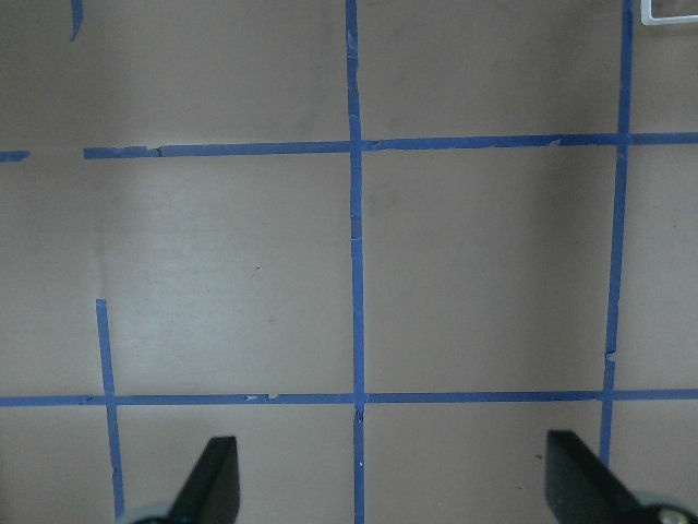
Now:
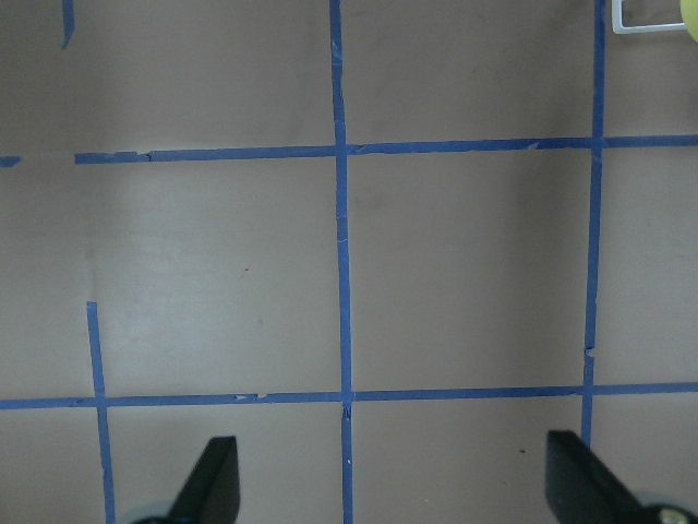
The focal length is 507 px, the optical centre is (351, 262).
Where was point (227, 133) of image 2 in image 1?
[239, 128]
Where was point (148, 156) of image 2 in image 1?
[158, 151]
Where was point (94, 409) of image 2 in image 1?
[103, 408]
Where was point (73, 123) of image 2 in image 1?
[82, 117]
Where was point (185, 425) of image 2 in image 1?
[195, 424]
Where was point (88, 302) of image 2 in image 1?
[98, 300]
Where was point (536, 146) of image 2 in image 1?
[558, 143]
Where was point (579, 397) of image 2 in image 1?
[599, 403]
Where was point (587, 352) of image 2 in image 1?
[608, 356]
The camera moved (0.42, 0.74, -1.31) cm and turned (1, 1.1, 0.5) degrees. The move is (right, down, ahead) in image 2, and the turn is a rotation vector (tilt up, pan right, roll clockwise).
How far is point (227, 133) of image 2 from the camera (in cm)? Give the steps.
Same point in image 1: (239, 128)
Lens distortion: small
Without the rotation = (239, 128) rotated by (-1, -1.1, -0.5) degrees = (228, 138)
Disparity in y = 138 − 133 = 5 px, too small to triangulate
Depth ≈ 47.3 cm
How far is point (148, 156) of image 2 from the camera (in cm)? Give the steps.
Same point in image 1: (158, 151)
Lens distortion: small
Without the rotation = (158, 151) rotated by (-1, -1.1, -0.5) degrees = (147, 161)
Disparity in y = 161 − 156 = 5 px, too small to triangulate
Depth ≈ 47.6 cm
